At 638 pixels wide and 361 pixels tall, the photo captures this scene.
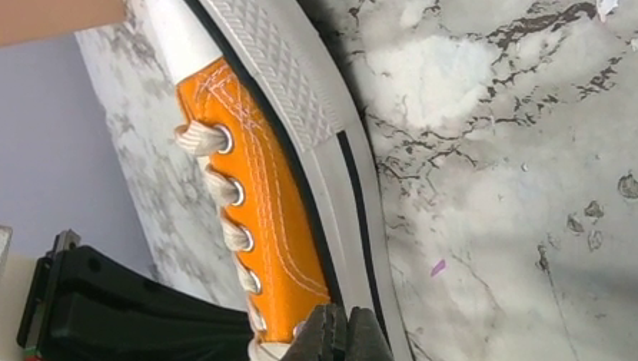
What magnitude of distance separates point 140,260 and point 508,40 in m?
0.81

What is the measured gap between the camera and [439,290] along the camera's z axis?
0.653 ft

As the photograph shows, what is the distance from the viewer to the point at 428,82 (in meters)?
0.17

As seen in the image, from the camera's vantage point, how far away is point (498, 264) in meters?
0.17

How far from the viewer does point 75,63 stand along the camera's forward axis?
2.632 feet

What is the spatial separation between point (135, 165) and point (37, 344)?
1.362 feet

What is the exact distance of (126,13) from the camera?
0.48 meters

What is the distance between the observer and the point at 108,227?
85.5cm

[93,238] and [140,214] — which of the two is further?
[93,238]

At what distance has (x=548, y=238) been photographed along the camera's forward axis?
146 mm

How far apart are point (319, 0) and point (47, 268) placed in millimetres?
206

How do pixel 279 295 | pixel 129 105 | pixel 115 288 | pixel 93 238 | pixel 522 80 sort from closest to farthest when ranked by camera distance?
pixel 522 80 → pixel 279 295 → pixel 115 288 → pixel 129 105 → pixel 93 238

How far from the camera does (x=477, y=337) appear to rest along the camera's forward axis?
0.615 feet

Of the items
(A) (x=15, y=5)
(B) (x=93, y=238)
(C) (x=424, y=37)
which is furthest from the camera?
(B) (x=93, y=238)

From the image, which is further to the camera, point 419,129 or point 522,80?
point 419,129

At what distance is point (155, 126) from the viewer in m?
0.52

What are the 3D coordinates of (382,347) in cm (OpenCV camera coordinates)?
(1.1, 3.0, 10.8)

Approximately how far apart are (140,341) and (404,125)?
0.639 feet

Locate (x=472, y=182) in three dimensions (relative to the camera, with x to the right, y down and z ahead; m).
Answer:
(0.042, 0.001, 0.166)

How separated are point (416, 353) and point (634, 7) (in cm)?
15.4

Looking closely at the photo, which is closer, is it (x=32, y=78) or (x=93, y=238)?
(x=32, y=78)

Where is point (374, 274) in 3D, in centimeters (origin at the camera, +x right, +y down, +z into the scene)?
(2.0, 3.4, 22.0)

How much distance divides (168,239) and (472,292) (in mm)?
524
